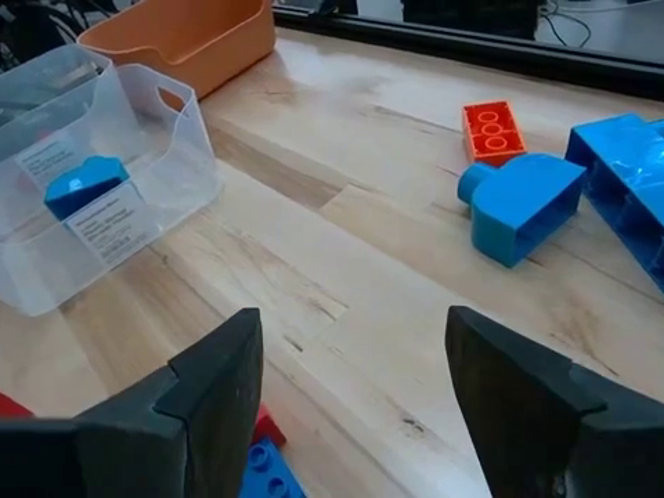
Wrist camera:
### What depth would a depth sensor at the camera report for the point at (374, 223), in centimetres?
Somewhere near 30.5 cm.

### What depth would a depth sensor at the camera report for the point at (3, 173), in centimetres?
Somewhere near 36.2 cm.

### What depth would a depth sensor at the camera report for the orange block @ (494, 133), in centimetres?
Somewhere near 32.0 cm.

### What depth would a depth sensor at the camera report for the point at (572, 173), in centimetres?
Somewhere near 25.6 cm.

